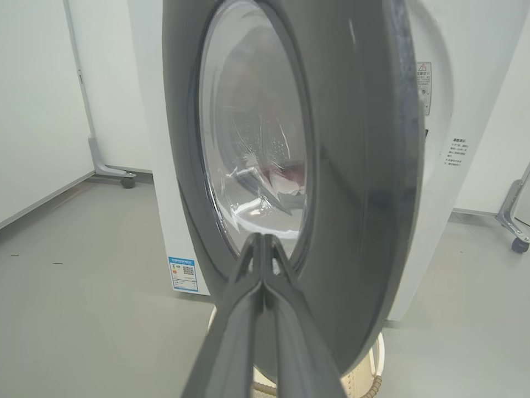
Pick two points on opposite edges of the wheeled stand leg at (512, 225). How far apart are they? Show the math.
Actual span ~ 21.3 cm
Edge pixels: (508, 193), (517, 252)
Apparent span = sqrt((517 - 508)**2 + (252 - 193)**2) = 60 px
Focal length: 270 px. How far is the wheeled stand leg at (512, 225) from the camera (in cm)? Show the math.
Depth = focal length * actual span / apparent span = 270 * 21.3 / 60 = 95.8 cm
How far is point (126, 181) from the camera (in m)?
1.158
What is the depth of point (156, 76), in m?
0.423
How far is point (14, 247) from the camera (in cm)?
79.3
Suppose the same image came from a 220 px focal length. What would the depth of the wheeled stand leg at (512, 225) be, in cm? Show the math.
Depth = focal length * actual span / apparent span = 220 * 21.3 / 60 = 78.1 cm
